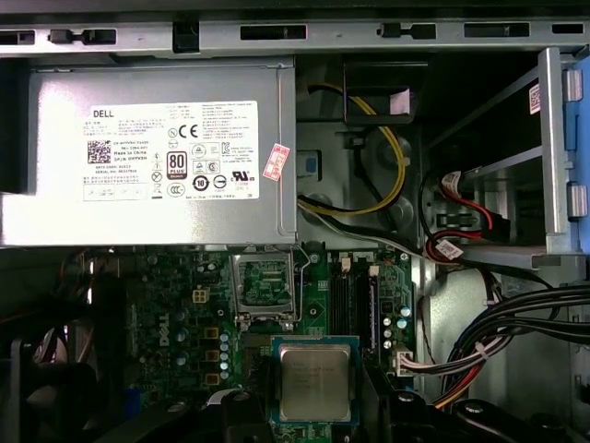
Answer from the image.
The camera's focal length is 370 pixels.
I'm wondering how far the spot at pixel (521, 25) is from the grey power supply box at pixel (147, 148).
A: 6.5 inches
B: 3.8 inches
A
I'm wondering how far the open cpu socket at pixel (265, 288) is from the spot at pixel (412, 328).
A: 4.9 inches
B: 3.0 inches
A
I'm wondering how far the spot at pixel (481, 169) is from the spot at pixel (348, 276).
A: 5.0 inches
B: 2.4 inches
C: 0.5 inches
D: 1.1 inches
A
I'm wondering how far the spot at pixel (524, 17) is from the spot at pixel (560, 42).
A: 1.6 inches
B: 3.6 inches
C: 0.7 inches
C
